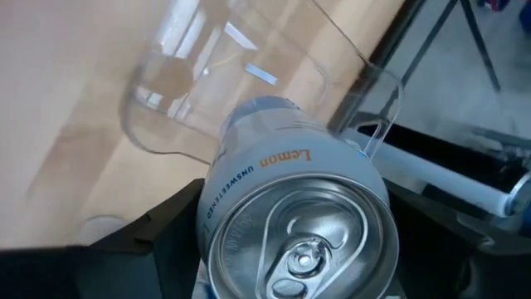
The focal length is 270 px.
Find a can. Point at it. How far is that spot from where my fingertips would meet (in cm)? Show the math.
Where the fingertips would meet: at (289, 196), depth ≈ 10.9 cm
Can: at (297, 236), depth ≈ 6.9 cm
Forward = object depth - fingertip depth = 6.9 - 10.9 = -4.0 cm
Right of the fingertips ≈ -0.2 cm
Down from the fingertips ≈ 0.4 cm
Straight-line distance = sqrt(forward^2 + right^2 + down^2) = sqrt((-4.0)^2 + (-0.2)^2 + 0.4^2) = 4.0 cm
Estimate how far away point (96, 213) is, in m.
0.29
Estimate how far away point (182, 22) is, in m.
0.26
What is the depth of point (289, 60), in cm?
33.6
